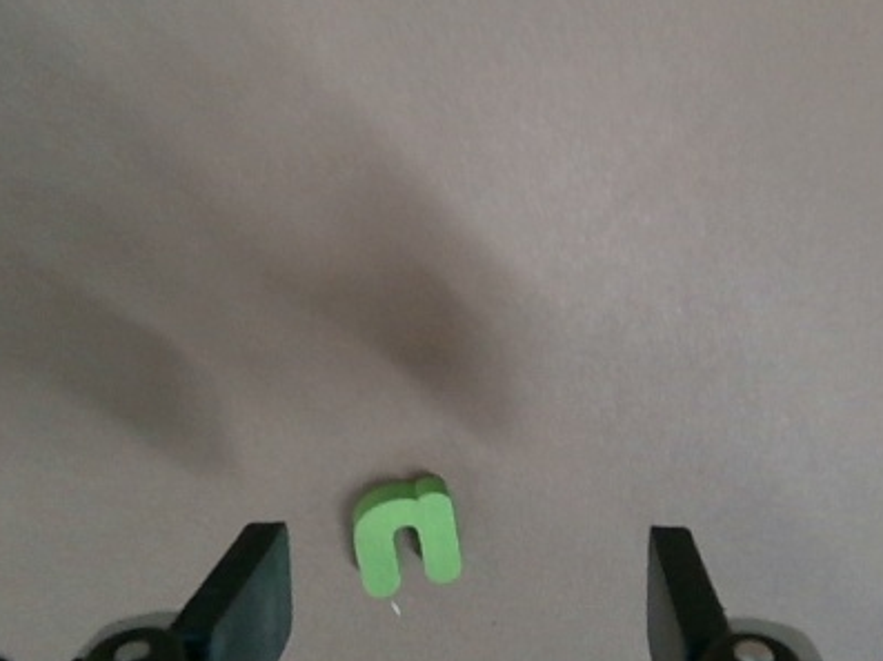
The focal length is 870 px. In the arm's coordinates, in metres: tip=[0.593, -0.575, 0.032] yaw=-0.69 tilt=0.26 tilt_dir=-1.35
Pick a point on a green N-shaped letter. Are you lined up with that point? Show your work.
Green N-shaped letter: pixel (417, 504)
Going straight down, the gripper lands at: (443, 503)
Gap right in the picture ≈ -0.006 m
Gap up in the picture ≈ 0.000 m
Picture right, in the arm's axes = (cos(yaw), sin(yaw)) = (cos(-0.69), sin(-0.69)) = (0.771, -0.637)
Picture up, in the arm's axes = (-sin(yaw), cos(yaw)) = (0.637, 0.771)
Move = gap right × picture right + gap up × picture up = -0.006 × (0.771, -0.637) + 0.000 × (0.637, 0.771) = (-0.005, 0.004) m
Goal = tip + move = (0.593, -0.575) + (-0.005, 0.004) = (0.588, -0.571) m
Length of the move = √((-0.005)² + 0.004²) = 0.006 m
Lined up (within 0.02 m)? 0.006 < 0.02, so yes
